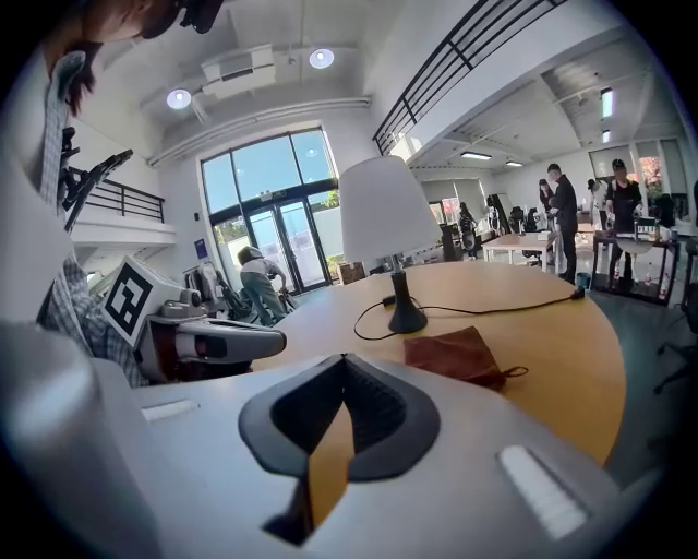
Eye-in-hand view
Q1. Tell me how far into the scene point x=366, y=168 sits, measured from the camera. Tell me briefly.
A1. 0.8 ft, roughly.

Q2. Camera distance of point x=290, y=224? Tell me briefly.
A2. 12.7 ft or so.

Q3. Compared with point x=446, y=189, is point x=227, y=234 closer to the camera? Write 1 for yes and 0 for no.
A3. 1

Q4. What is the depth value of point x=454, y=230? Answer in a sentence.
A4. I'd say 13.0 ft.

